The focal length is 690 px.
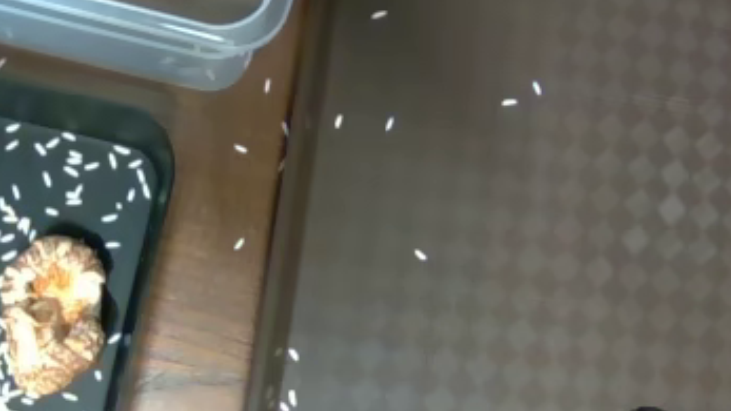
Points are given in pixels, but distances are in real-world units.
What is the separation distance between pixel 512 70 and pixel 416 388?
159mm

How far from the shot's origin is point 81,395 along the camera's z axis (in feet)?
0.921

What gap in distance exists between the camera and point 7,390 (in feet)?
0.899

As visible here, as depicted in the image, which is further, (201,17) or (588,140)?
(588,140)

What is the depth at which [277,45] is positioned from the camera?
31.8cm

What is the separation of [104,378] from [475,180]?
191mm

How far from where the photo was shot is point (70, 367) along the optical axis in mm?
264

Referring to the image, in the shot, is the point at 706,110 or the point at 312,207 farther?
the point at 706,110

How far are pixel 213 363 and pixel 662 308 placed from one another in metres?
0.216

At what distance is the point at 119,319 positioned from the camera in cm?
28.7

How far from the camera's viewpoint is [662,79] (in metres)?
0.361

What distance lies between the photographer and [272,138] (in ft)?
1.032

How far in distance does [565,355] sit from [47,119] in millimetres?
262

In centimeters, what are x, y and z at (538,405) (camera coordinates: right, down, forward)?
(7.9, 9.3, 32.8)

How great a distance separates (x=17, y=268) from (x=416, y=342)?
176 mm

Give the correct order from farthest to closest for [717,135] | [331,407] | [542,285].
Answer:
[717,135] > [542,285] > [331,407]

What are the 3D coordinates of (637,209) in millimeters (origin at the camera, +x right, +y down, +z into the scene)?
(131, 2, 350)

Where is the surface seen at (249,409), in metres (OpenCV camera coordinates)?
(-0.052, 0.090, 0.298)

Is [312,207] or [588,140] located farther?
[588,140]

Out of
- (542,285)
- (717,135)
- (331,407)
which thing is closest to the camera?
(331,407)

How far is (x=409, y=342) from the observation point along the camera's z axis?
31.7 centimetres

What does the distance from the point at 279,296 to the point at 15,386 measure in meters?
0.119

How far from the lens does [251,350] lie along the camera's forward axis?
0.992 ft
